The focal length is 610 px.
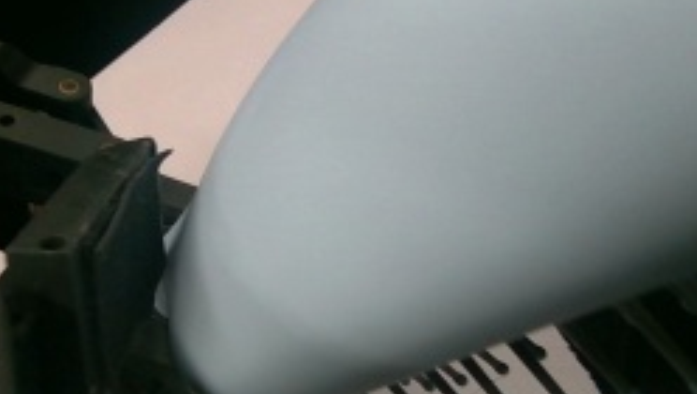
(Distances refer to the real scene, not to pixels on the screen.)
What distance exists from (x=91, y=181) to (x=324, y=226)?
4.1 centimetres

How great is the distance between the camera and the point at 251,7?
44.8cm

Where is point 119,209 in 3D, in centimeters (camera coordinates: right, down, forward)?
(-3.5, 0.2, 9.0)

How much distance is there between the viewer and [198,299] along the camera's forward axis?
83 millimetres

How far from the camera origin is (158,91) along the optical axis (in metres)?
0.411

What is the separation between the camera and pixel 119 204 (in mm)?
91

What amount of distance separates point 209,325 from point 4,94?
7.8 cm

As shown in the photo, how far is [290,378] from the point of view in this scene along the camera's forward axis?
0.069 m

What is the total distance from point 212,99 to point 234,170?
29.9cm

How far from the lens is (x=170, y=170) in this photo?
32.8 cm

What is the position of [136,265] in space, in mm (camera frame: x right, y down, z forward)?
(-33, 11, 92)

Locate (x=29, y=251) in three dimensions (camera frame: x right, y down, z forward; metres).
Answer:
(-0.046, 0.008, 0.084)

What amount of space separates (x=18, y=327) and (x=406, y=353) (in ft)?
0.183

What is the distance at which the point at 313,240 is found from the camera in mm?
61

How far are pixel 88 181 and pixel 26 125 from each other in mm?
34

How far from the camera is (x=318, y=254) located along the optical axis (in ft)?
0.206

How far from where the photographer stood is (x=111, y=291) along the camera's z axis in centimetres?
9.0

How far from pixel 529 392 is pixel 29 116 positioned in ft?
0.444
